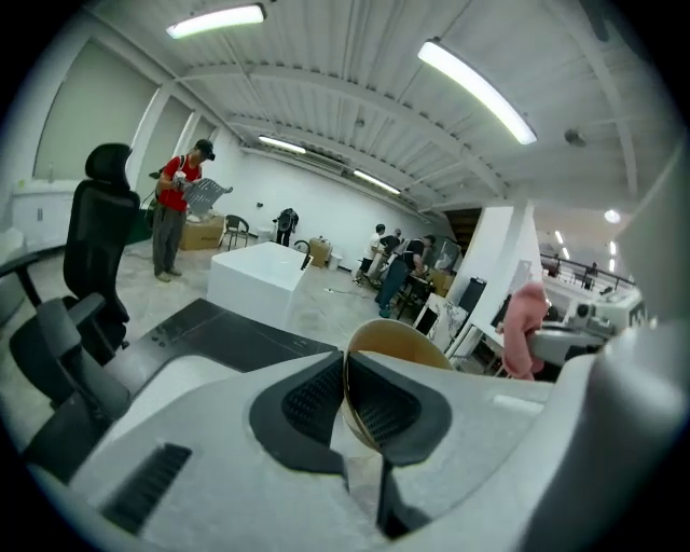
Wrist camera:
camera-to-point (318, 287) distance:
9.8 feet
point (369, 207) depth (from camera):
15.3 feet
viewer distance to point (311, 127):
8.7 feet
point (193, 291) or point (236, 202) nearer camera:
point (193, 291)
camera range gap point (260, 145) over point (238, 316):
11.1 feet
